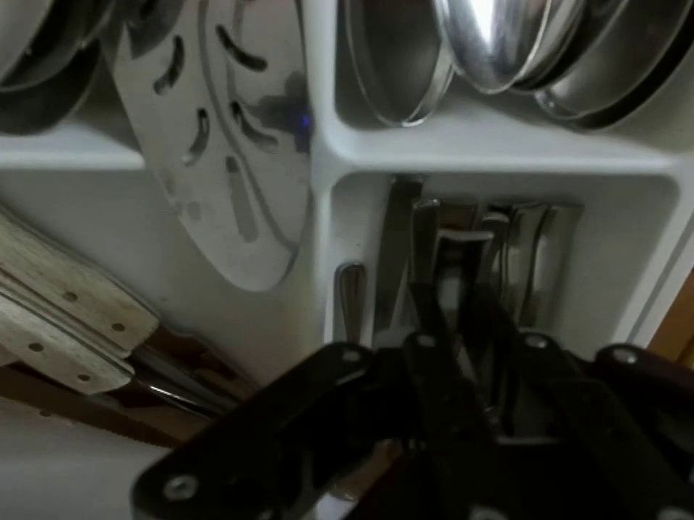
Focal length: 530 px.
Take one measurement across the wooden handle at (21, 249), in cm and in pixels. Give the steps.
Real size ≈ 1.9 cm
Edges: (7, 271), (34, 232)
Size in pixels = √((34 - 7)² + (271 - 232)²) = 47 px
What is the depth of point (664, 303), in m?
0.194
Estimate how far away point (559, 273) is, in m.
0.221
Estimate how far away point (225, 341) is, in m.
0.259
